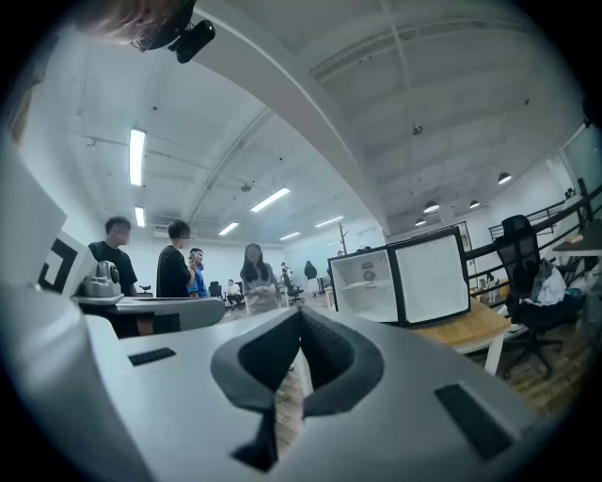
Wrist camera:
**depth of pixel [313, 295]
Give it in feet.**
16.9 ft

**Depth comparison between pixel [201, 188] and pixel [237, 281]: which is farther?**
pixel [237, 281]

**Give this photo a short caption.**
Gripper's view of a busy office

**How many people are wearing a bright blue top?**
One person is wearing a bright blue top.

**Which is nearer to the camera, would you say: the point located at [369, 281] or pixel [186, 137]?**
the point located at [369, 281]

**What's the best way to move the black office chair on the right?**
Roll it gently on its wheels.

